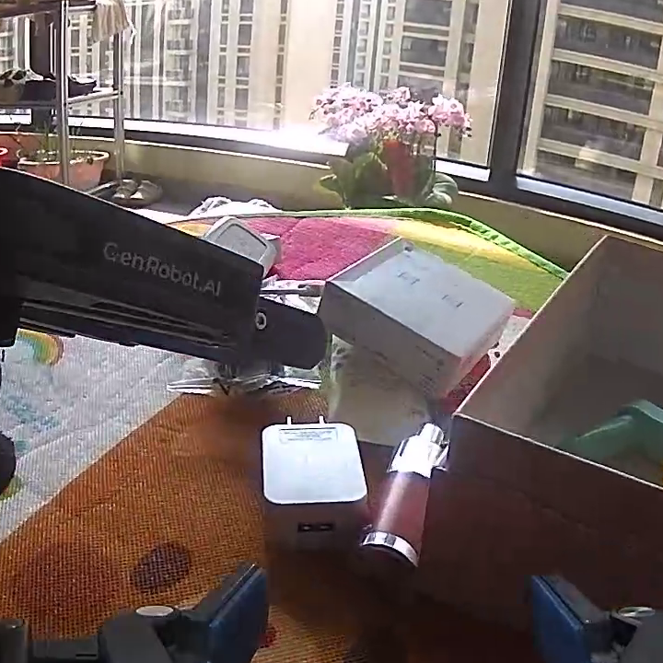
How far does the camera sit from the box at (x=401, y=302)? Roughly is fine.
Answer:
29 cm
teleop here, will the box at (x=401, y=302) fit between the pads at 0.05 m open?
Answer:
no
